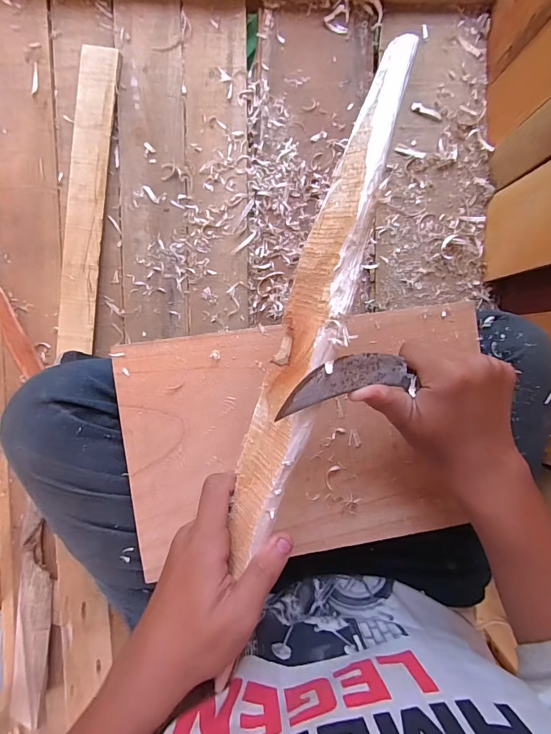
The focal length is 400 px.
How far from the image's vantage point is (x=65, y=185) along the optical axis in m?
0.559

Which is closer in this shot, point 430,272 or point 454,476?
point 454,476

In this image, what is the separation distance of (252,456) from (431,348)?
0.143 m

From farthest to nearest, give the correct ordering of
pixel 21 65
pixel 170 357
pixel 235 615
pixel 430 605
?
pixel 21 65 → pixel 430 605 → pixel 170 357 → pixel 235 615

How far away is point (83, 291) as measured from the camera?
55.7cm

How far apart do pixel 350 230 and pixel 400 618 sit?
34.8cm

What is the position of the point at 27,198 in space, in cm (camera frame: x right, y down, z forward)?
(-34.5, -23.4, 56.0)

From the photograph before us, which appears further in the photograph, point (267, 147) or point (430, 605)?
point (267, 147)

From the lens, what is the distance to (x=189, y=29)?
0.549m

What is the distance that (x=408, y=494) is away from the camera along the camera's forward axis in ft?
1.206

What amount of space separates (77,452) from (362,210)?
0.304 metres

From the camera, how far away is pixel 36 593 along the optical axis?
575 mm

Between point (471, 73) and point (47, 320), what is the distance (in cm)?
68.9

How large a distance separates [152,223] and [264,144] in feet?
0.633

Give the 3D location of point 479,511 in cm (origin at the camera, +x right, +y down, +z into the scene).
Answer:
(14.5, 10.3, 28.6)

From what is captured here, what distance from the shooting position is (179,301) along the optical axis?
0.577m

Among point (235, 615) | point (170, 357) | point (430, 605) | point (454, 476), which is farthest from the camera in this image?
point (430, 605)

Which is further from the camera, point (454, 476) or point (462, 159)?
point (462, 159)

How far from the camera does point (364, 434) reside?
1.191 feet

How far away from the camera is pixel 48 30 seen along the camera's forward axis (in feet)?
1.786

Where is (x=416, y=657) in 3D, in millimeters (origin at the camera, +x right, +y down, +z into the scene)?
(105, 217, 300)

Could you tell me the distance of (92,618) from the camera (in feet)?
1.715

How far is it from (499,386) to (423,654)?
210mm
